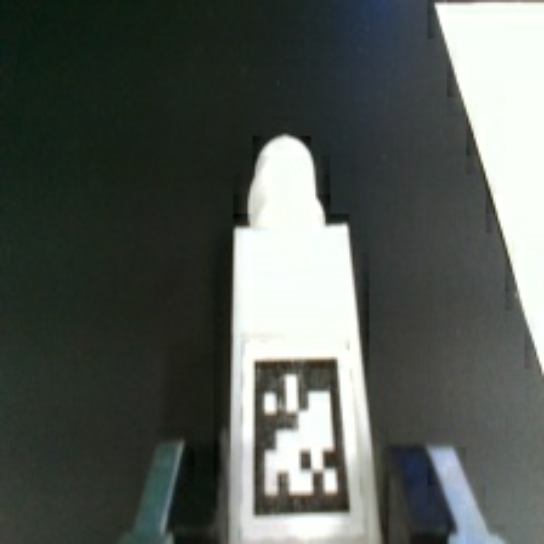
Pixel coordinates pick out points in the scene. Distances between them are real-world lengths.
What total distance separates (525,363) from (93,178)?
0.159 m

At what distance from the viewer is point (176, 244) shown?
14.0 centimetres

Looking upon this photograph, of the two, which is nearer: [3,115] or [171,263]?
[171,263]

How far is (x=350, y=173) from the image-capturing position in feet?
0.501

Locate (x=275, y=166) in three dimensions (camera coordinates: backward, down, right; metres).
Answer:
(-0.110, -0.016, 0.000)

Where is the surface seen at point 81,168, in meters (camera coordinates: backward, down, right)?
(-0.152, -0.022, -0.077)

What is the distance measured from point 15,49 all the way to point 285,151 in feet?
0.473

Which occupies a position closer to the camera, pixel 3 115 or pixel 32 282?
pixel 32 282

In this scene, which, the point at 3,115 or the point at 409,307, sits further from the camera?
the point at 3,115

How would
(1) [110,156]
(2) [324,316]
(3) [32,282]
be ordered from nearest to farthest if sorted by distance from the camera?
(2) [324,316]
(3) [32,282]
(1) [110,156]

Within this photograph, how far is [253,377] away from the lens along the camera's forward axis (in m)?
0.084

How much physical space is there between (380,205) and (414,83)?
0.152 feet

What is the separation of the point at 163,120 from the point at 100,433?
7.9 centimetres

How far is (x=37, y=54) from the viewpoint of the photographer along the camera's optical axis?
176 millimetres

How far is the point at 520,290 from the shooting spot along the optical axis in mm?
135

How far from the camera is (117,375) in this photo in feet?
0.400

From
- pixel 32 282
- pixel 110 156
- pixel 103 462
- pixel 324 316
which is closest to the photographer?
pixel 324 316

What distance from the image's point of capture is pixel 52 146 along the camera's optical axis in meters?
0.156

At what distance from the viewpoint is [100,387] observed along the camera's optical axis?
120 millimetres

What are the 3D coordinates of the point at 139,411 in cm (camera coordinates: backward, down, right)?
(-11.8, 2.5, -4.2)

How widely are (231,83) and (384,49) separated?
72 millimetres

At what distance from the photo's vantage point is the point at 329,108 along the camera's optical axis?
0.166m

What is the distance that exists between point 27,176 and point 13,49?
0.051 metres
